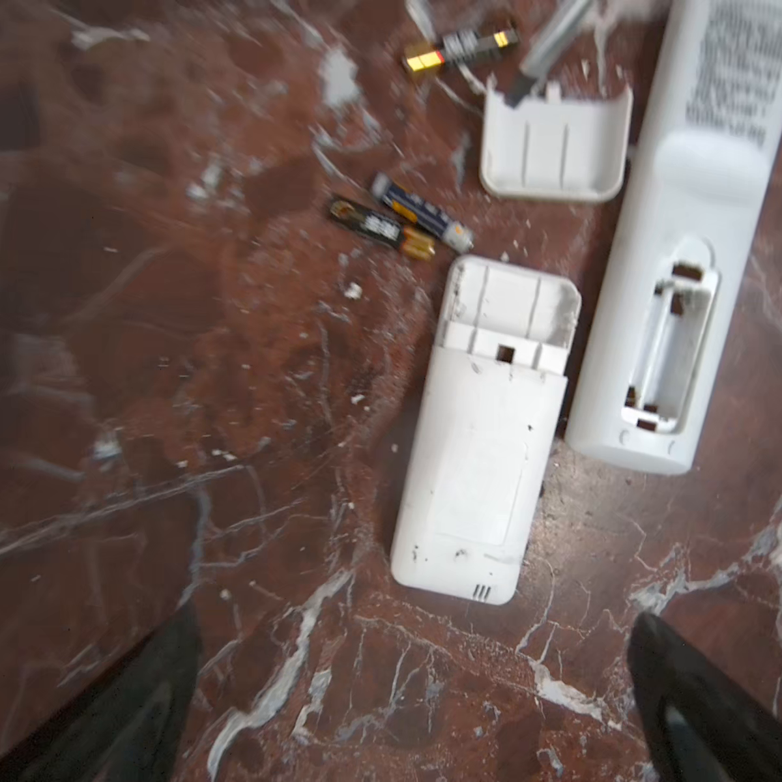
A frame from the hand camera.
The forward offset of the short white plastic remote located at column 472, row 473 from the gripper's fingertips along the gripper's axis is 8.1 cm.
The side offset from the fingertips to the short white plastic remote located at column 472, row 473 works out to 2.6 cm right.
